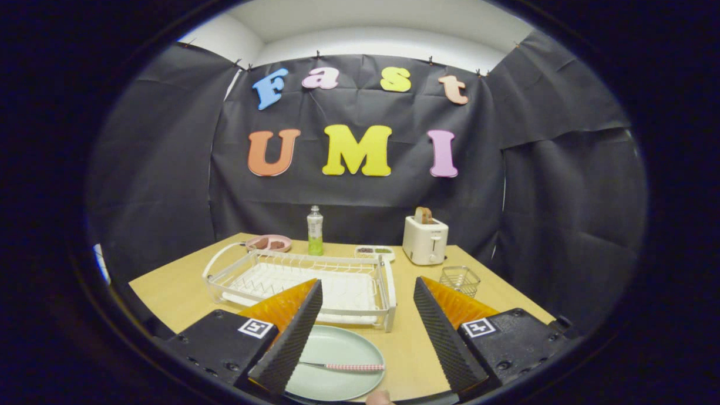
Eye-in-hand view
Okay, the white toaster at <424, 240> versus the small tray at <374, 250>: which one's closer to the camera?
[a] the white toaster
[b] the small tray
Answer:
[a]
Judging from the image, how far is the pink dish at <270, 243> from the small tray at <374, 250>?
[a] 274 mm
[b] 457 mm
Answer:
[b]
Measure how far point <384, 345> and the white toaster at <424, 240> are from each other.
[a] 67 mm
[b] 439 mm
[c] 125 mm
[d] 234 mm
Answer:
[b]
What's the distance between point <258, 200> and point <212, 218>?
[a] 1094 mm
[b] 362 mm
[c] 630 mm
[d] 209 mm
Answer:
[b]
